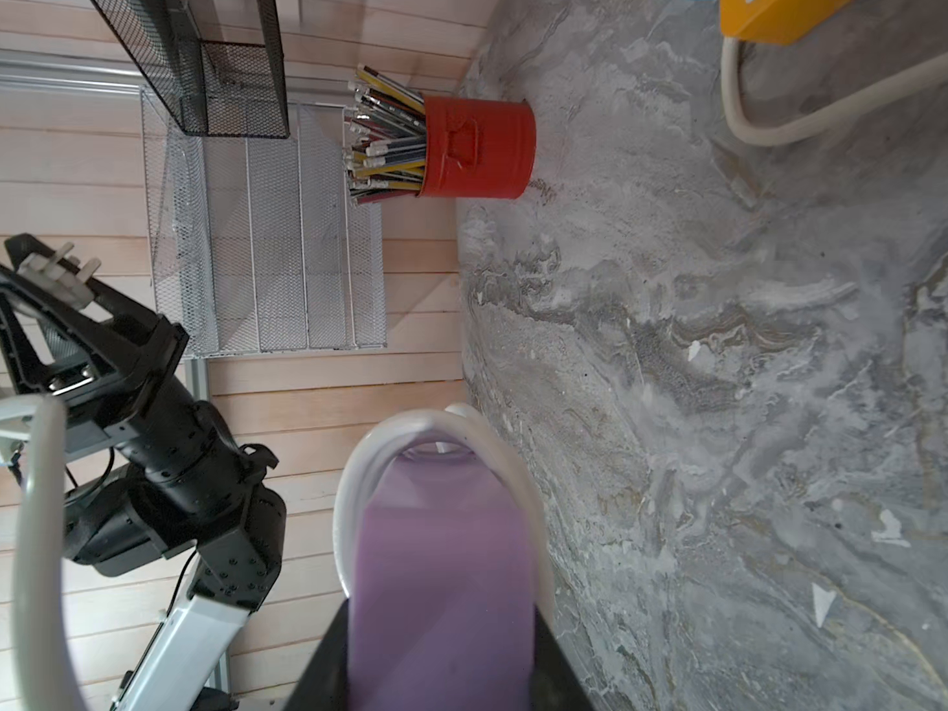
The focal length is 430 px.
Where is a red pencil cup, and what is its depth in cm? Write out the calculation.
Location: (481, 135)
Opposite edges: (427, 146), (534, 152)
Apparent span = √((534 − 427)² + (152 − 146)²) = 107 px
True span ≈ 11.1 cm
Distance from the camera = focal length × true span / apparent span = 430 × 11.1 / 107 = 44.6 cm
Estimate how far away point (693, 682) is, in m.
0.29
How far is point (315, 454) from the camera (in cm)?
74.3
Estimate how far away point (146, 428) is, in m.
0.27
